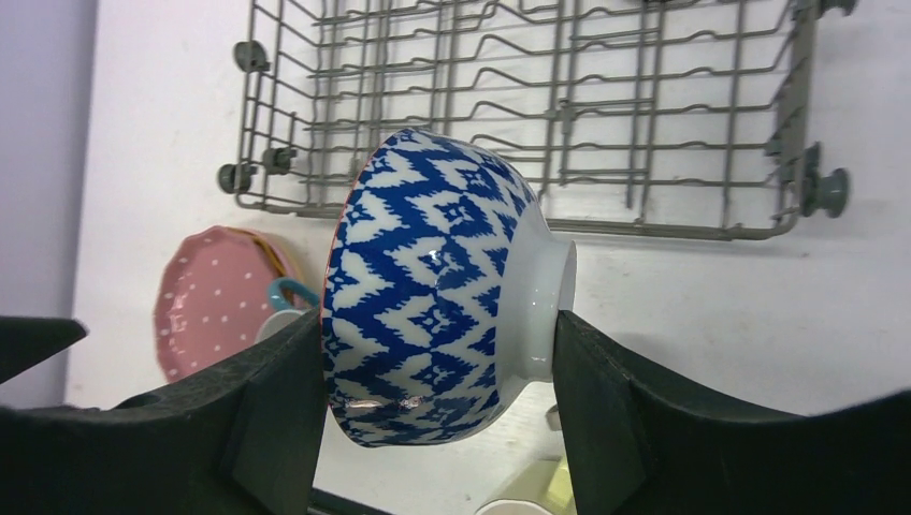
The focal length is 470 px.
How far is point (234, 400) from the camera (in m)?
0.076
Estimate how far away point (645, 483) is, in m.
0.074
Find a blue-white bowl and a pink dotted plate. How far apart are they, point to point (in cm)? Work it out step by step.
Blue-white bowl: pixel (450, 270), depth: about 11.4 cm
Pink dotted plate: pixel (213, 310), depth: about 50.0 cm
Difference in the image plane: about 26.3 cm
Depth difference = 50.0 - 11.4 = 38.6 cm
Total distance = sqrt(difference in the image plane^2 + depth difference^2) = sqrt(26.3^2 + 38.6^2) = 46.7 cm
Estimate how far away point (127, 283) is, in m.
0.633
